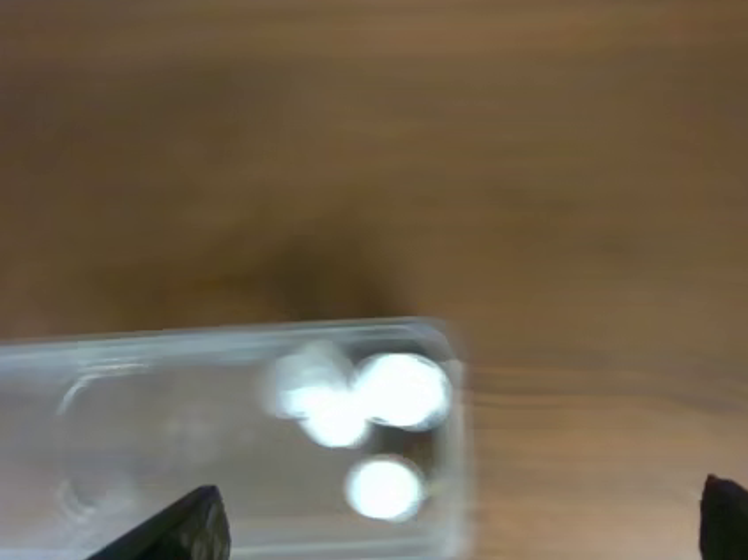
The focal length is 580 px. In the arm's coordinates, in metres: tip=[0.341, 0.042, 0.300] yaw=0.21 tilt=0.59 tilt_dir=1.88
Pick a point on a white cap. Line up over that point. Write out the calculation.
White cap: pixel (384, 491)
Going straight down, the gripper lands at: (471, 425)
Offset right in the image: about -0.042 m
Offset up in the image: about -0.028 m
Image right, in the arm's axes = (cos(yaw), sin(yaw)) = (cos(0.21), sin(0.21)) = (0.978, 0.208)
Image up, in the arm's axes = (-sin(yaw), cos(yaw)) = (-0.208, 0.978)
Move = offset right * image right + offset up * image up = -0.042 * (0.978, 0.208) + (-0.028) * (-0.208, 0.978) = (-0.035, -0.036) m
Target = tip + move = (0.341, 0.042) + (-0.035, -0.036) = (0.306, 0.006) m
Length of the move = sqrt((-0.035)^2 + (-0.036)^2) = 0.050 m
Already lined up (within 0.02 m)? 0.050 >= 0.02, so no
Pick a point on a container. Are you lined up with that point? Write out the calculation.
Container: pixel (69, 433)
Going straight down, the gripper lands at: (471, 425)
Offset right in the image: about -0.298 m
Offset up in the image: about -0.010 m
Image right, in the arm's axes = (cos(yaw), sin(yaw)) = (cos(0.21), sin(0.21)) = (0.978, 0.208)
Image up, in the arm's axes = (-sin(yaw), cos(yaw)) = (-0.208, 0.978)
Move = offset right * image right + offset up * image up = -0.298 * (0.978, 0.208) + (-0.010) * (-0.208, 0.978) = (-0.289, -0.072) m
Target = tip + move = (0.341, 0.042) + (-0.289, -0.072) = (0.052, -0.030) m
Length of the move = sqrt((-0.289)^2 + (-0.072)^2) = 0.298 m
Lined up (within 0.02 m)? 0.298 >= 0.02, so no
